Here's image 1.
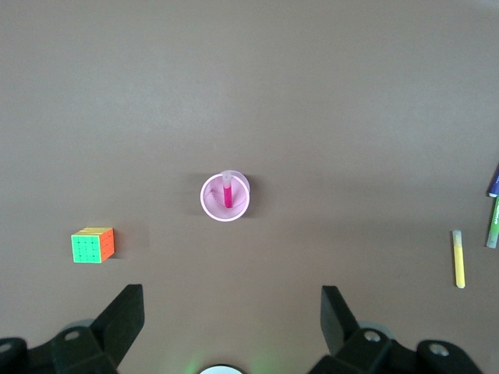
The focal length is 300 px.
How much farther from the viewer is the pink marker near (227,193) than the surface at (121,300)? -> 48.2 centimetres
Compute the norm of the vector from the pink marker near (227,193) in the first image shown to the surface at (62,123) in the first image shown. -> 38.8 centimetres
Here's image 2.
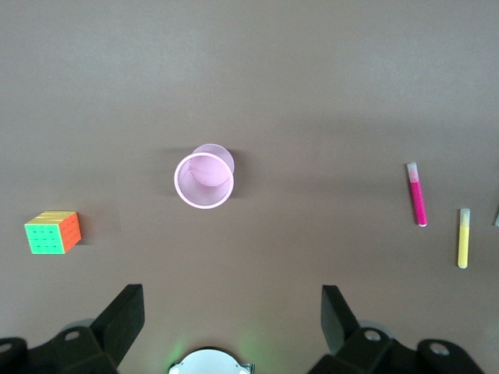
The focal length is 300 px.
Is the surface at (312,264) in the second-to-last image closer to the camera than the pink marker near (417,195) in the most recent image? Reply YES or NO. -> NO
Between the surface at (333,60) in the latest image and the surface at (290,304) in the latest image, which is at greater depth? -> the surface at (290,304) in the latest image
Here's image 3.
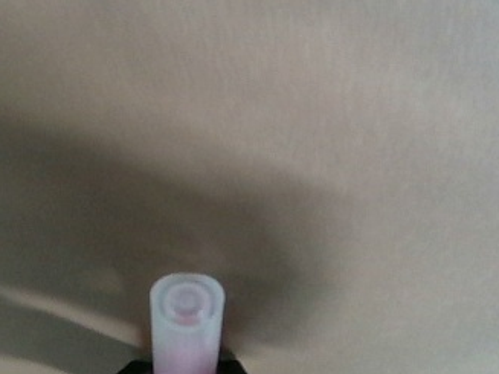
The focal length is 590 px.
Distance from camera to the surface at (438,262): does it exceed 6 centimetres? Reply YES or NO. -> YES
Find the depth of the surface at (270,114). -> 10.1 centimetres
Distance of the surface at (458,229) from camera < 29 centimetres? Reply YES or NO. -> YES
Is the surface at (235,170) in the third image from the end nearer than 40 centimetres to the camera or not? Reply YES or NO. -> NO
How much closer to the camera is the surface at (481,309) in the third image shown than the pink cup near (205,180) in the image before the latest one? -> 41.8 centimetres
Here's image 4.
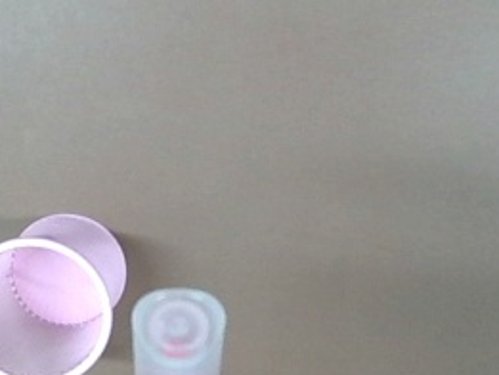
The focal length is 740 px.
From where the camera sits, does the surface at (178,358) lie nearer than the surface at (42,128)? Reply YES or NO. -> YES
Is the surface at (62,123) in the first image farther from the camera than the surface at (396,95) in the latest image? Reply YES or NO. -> YES
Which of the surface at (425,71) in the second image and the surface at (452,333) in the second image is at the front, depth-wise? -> the surface at (425,71) in the second image
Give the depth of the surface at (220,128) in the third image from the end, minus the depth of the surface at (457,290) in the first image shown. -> -13.6 centimetres
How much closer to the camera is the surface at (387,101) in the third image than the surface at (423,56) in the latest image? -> 40.6 centimetres
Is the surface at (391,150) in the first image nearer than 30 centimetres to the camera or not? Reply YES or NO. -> NO
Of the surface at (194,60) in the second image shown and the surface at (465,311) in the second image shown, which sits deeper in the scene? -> the surface at (465,311) in the second image shown
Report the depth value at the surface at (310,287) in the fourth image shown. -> 52.8 centimetres
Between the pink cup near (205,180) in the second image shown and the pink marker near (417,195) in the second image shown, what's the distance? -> 39.8 centimetres
